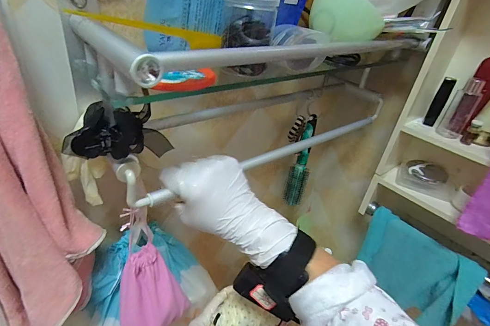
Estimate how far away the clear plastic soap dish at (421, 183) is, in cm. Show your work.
Edge pixels: (397, 169), (455, 188)
Physical size ~ 11.5 cm
Apparent size = sqrt((455 - 397)**2 + (188 - 169)**2) = 61 px
Focal length ~ 280 px
Distance from the camera = focal length * physical size / apparent size = 280 * 11.5 / 61 = 52.8 cm
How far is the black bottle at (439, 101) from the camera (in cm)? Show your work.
Edge pixels: (451, 77), (427, 125)
Physical size ~ 9.1 cm
Apparent size = sqrt((451 - 427)**2 + (125 - 77)**2) = 54 px
Distance from the camera = focal length * physical size / apparent size = 280 * 9.1 / 54 = 47.2 cm
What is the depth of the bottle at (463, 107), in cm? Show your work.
Edge pixels: (478, 78), (445, 137)
Physical size ~ 10.8 cm
Apparent size = sqrt((478 - 445)**2 + (137 - 78)**2) = 68 px
Distance from the camera = focal length * physical size / apparent size = 280 * 10.8 / 68 = 44.5 cm
